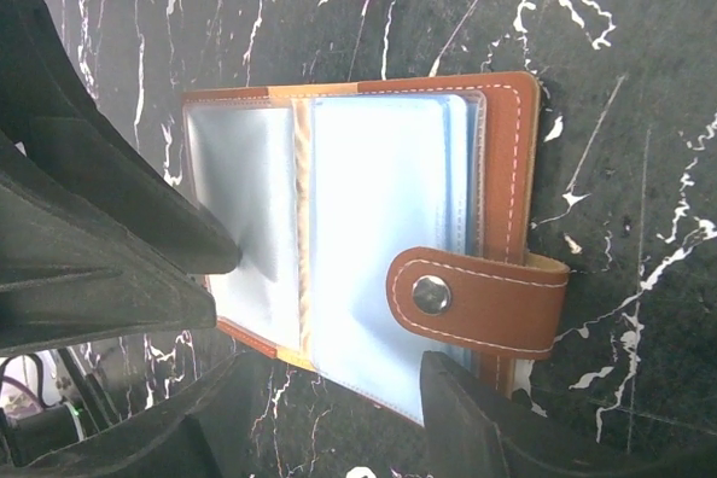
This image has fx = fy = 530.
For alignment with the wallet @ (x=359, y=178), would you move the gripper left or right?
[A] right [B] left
A
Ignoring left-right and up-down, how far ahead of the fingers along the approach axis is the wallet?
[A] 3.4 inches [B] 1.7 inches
B
